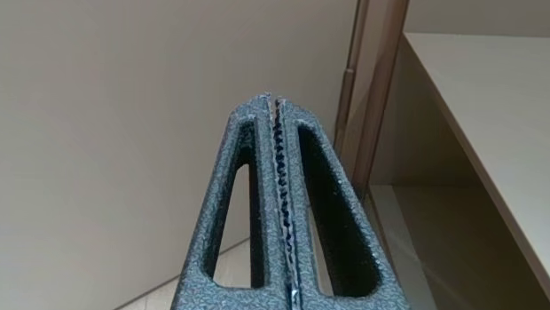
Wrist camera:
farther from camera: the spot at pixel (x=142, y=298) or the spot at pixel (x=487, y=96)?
the spot at pixel (x=142, y=298)
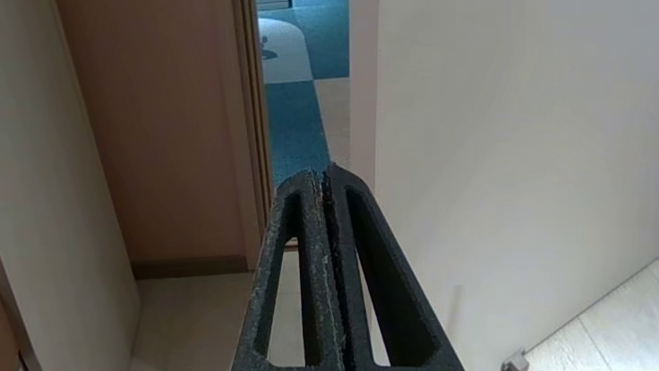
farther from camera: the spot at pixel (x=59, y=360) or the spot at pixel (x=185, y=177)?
the spot at pixel (x=185, y=177)
